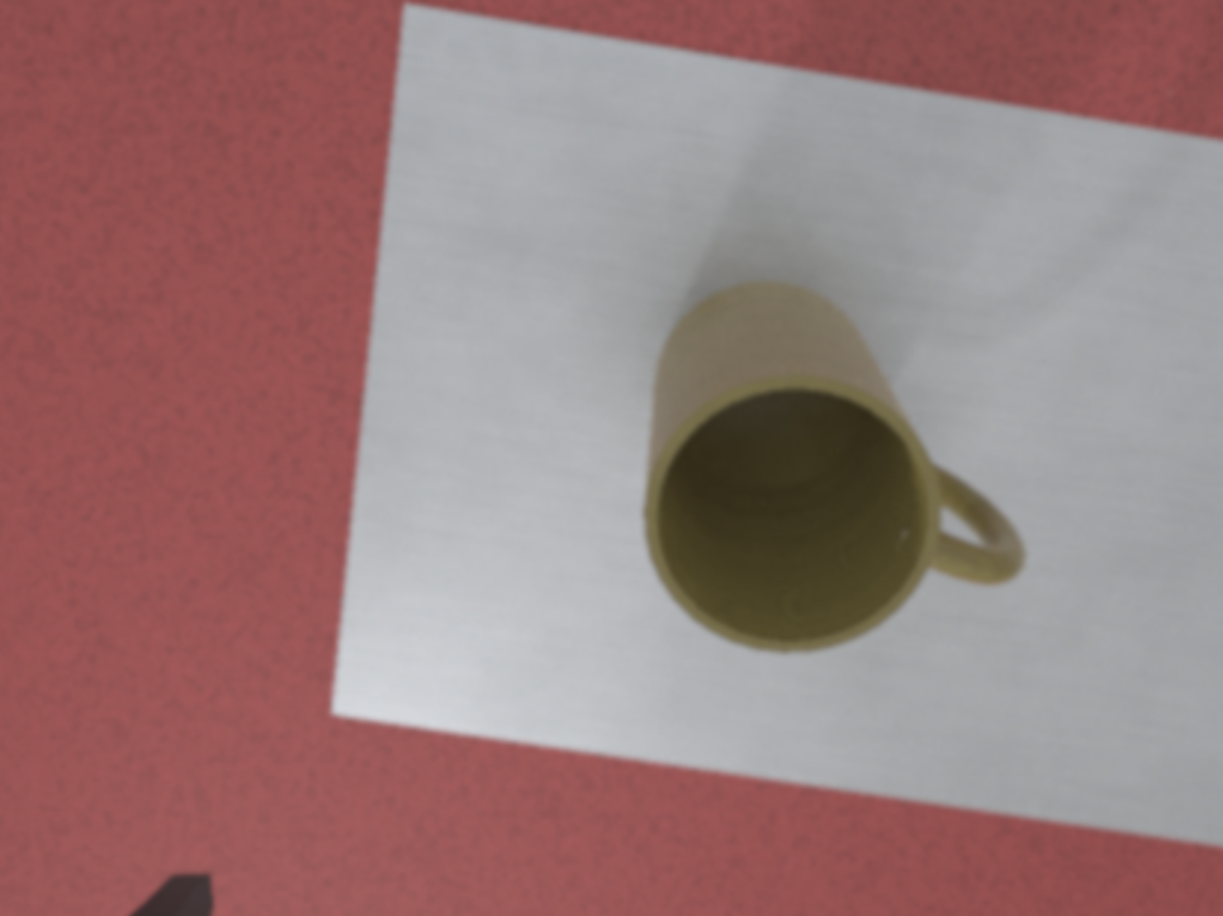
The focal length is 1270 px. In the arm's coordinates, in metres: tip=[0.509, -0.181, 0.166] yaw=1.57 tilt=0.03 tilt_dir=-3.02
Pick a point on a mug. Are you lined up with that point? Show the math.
Mug: at (798, 480)
Going straight down, the gripper lands at: (722, 394)
Error right in the image ≈ 0.028 m
Error up in the image ≈ -0.057 m
Image right, in the arm's axes = (cos(yaw), sin(yaw)) = (cos(1.57), sin(1.57)) = (0.001, 1.000)
Image up, in the arm's axes = (-sin(yaw), cos(yaw)) = (-1.000, 0.001)
Move = error right * image right + error up * image up = 0.028 * (0.001, 1.000) + (-0.057) * (-1.000, 0.001) = (0.057, 0.028) m
New position = tip + move = (0.509, -0.181) + (0.057, 0.028) = (0.566, -0.153) m
Length of the move = sqrt(0.057^2 + 0.028^2) = 0.064 m
Lined up (within 0.02 m)? 0.064 >= 0.02, so no
